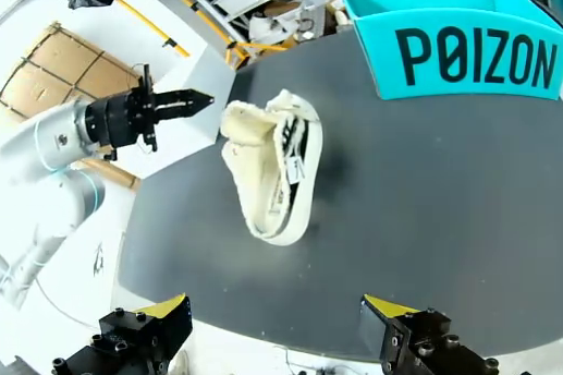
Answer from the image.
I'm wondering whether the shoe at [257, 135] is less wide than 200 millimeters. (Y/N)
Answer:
Y
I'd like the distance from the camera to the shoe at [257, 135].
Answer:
0.327 meters
